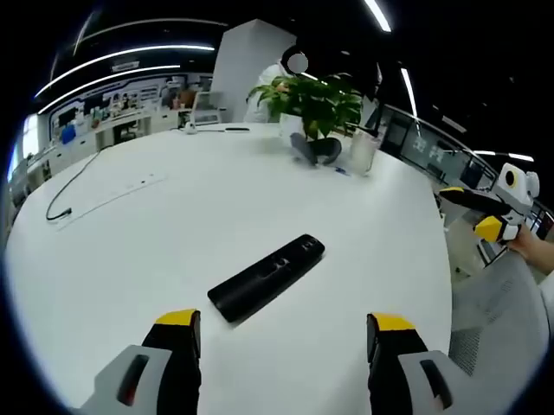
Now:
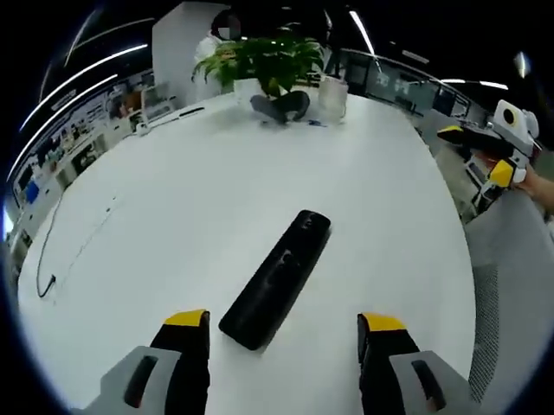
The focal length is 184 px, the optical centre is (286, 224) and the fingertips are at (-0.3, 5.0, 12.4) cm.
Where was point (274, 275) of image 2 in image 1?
[267, 271]
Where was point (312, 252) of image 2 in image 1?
[302, 266]
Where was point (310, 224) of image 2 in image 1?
[308, 246]
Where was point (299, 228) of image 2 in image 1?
[298, 246]
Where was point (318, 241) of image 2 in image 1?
[310, 260]
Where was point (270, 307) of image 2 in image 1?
[256, 293]
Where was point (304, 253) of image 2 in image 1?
[296, 264]
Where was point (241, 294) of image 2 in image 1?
[236, 276]
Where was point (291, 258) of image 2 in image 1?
[284, 264]
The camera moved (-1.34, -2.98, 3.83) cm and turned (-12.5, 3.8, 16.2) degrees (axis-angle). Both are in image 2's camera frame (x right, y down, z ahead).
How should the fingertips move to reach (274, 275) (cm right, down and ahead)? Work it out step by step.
Same point in image 1: (267, 271)
Lens distortion: small
With the camera's turn undone = (267, 271) rotated by (12.5, -3.8, -16.2) degrees = (264, 236)
Shift in y = 236 - 275 = -39 px
Pixels from centre = 236 - 224 = 12 px
Depth = (focal length * move down - pixels from centre * move ahead) / shift = (184 * (-2.98) - 12 * 3.83) / (-39) = (-548.32 - 45.96) / (-39) = -594.28 / (-39) = 15.2 cm
Right of the camera = (x - centre x) * depth / focal length = (274 - 286) * 15.2 / 184 = -1.0 cm
Down from the camera = (y - centre y) * depth / focal length = (275 - 224) * 15.2 / 184 = 4.2 cm
Offset = (right, down, depth) - fingertips = (-1.0, 4.2, 15.2) - (-0.3, 5.0, 12.4) = (-0.7, -0.8, 2.8) cm
Between the fingers? no
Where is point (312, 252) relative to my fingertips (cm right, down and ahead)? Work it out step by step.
Same point in image 1: (302, 266)
Lens distortion: small
With the camera's turn undone = (302, 266) rotated by (12.5, -3.8, -16.2) degrees = (295, 221)
Shift in y = 221 - 252 = -31 px
Pixels from centre = 221 - 224 = -3 px
Depth = (focal length * move down - pixels from centre * move ahead) / shift = (184 * (-2.98) - (-3) * 3.83) / (-31) = (-548.32 - (-11.49)) / (-31) = -536.83 / (-31) = 17.3 cm
Right of the camera = (x - centre x) * depth / focal length = (312 - 286) * 17.3 / 184 = 2.4 cm
Down from the camera = (y - centre y) * depth / focal length = (252 - 224) * 17.3 / 184 = 2.6 cm
Offset = (right, down, depth) - fingertips = (2.4, 2.6, 17.3) - (-0.3, 5.0, 12.4) = (2.7, -2.4, 4.9) cm
Between the fingers? no
